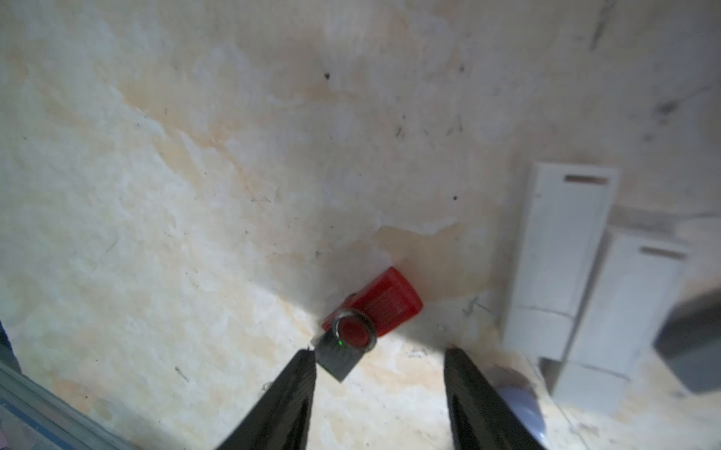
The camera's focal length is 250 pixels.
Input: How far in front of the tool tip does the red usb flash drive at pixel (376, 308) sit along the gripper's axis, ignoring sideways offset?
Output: I'd say 0.8 centimetres.
